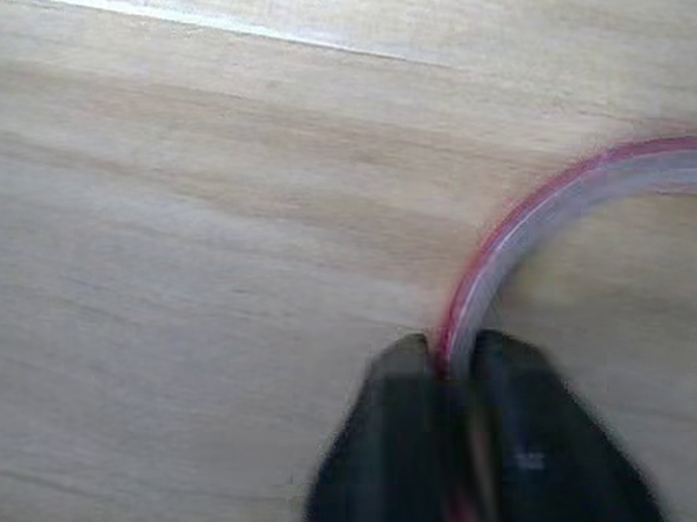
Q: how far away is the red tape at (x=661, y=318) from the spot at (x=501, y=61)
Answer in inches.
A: roughly 2.0 in
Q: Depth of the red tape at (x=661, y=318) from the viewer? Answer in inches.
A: It's 3.9 in away.
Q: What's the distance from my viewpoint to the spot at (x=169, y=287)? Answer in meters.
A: 0.117 m from the camera.
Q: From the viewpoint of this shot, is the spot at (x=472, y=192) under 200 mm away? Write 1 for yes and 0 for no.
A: 1
